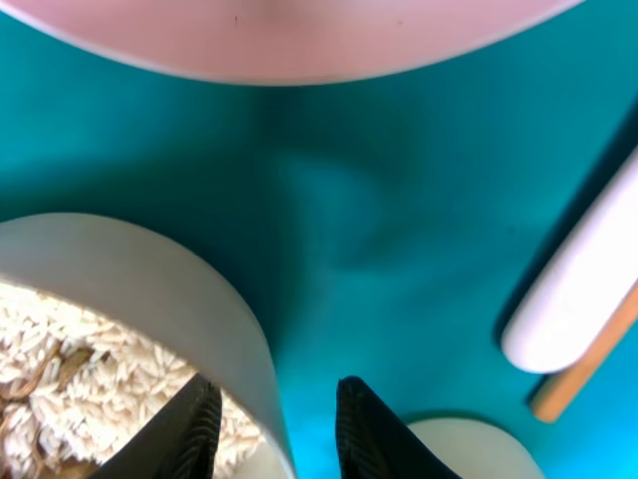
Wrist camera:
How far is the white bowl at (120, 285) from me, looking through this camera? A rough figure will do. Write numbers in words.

Nine centimetres.

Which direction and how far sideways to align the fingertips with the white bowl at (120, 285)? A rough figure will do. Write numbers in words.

Three centimetres to the left.

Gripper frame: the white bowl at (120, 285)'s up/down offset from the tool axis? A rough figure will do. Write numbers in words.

Three centimetres up.

